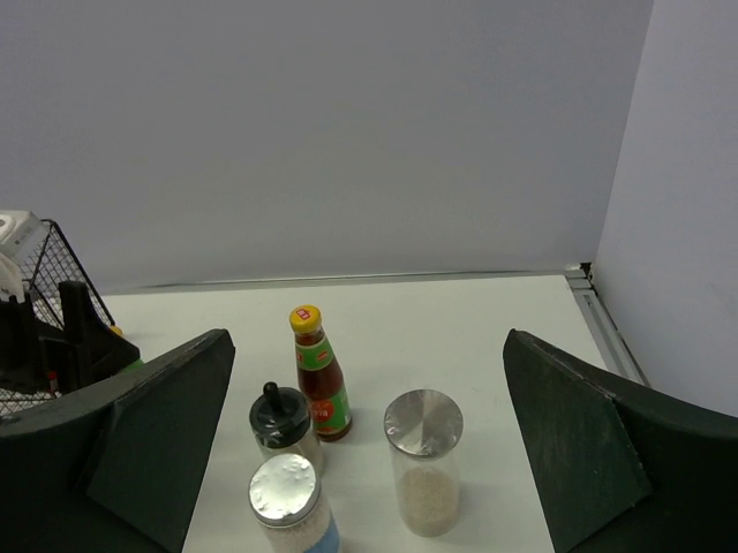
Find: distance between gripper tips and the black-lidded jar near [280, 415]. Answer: 34.9 centimeters
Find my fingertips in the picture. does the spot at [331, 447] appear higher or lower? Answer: lower
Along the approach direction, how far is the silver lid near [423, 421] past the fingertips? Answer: 7.9 centimeters
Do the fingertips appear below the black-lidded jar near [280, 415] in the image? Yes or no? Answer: no
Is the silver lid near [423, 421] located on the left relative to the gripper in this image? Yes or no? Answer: no
